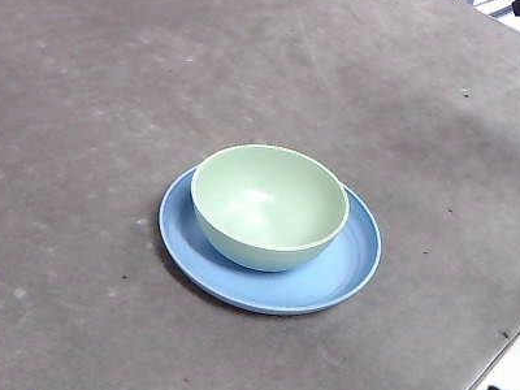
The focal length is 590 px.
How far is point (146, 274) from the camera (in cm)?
49.4
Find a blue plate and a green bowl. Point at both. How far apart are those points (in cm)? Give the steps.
Blue plate: pixel (334, 276), depth: about 51.6 cm
Green bowl: pixel (271, 206), depth: about 56.3 cm
Gap in the image plane: about 8.6 cm
Depth gap = 56.3 - 51.6 = 4.7 cm
Total distance = sqrt(gap in the image plane^2 + depth gap^2) = sqrt(8.6^2 + 4.7^2) = 9.8 cm
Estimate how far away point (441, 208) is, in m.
0.622
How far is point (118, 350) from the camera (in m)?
0.438
